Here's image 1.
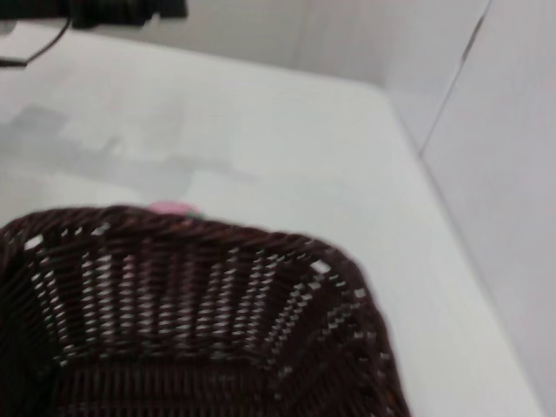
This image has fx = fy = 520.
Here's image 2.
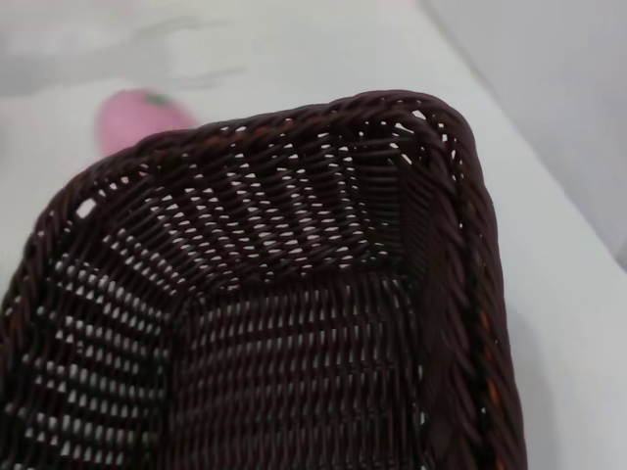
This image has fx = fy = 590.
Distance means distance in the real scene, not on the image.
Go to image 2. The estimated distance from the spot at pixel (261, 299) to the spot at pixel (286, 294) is 0.017 m.
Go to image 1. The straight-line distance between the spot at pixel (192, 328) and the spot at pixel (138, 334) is 0.035 m.
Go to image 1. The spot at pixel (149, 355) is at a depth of 0.350 m.
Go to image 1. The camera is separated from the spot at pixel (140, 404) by 0.325 m.
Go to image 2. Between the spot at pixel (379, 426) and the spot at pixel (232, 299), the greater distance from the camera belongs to the spot at pixel (232, 299).
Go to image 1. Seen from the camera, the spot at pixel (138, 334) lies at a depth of 0.346 m.
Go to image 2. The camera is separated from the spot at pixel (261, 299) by 0.374 m.
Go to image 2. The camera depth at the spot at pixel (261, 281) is 0.380 m.
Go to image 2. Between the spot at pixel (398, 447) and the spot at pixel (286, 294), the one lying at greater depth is the spot at pixel (286, 294).
